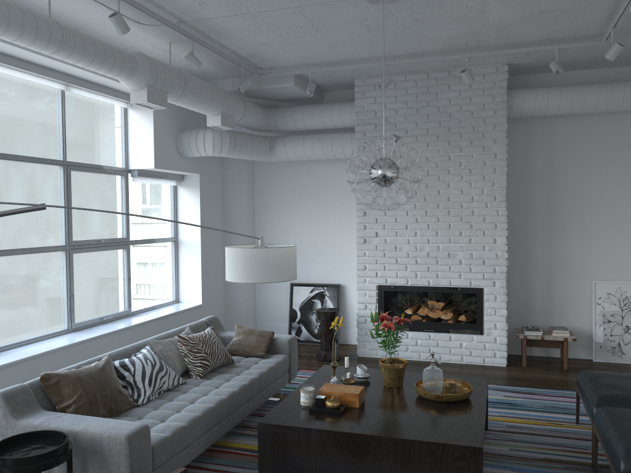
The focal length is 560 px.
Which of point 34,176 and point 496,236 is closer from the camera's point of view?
point 496,236

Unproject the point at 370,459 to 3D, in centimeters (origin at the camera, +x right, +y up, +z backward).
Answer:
(31, -126, -319)

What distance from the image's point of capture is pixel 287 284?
7.43 m

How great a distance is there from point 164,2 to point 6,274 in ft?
63.0

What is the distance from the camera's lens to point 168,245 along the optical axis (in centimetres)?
4039

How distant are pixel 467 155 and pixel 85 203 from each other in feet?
69.9

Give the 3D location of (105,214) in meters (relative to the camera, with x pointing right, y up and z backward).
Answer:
(-9.43, 1.00, -25.26)

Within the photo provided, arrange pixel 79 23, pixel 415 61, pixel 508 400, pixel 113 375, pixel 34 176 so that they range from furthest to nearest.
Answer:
pixel 34 176 → pixel 415 61 → pixel 508 400 → pixel 79 23 → pixel 113 375

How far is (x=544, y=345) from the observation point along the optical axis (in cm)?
612

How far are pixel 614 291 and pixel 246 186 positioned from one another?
454cm

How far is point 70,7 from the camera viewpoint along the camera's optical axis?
4.22 metres

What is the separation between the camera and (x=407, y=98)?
6.26 meters

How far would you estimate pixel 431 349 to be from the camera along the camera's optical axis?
6.29m

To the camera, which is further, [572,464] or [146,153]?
[146,153]

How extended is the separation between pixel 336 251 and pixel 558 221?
264cm

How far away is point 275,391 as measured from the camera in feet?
15.6

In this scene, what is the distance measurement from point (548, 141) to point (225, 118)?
3624 mm

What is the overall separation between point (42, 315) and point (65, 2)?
20170 millimetres

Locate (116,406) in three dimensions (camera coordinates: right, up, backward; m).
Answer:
(-1.26, -1.07, -3.56)

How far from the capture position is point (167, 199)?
1607 inches

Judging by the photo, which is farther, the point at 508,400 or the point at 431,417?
the point at 508,400

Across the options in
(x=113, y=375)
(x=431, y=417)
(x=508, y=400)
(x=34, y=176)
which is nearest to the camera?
(x=431, y=417)

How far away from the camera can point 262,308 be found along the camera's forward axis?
7558 millimetres
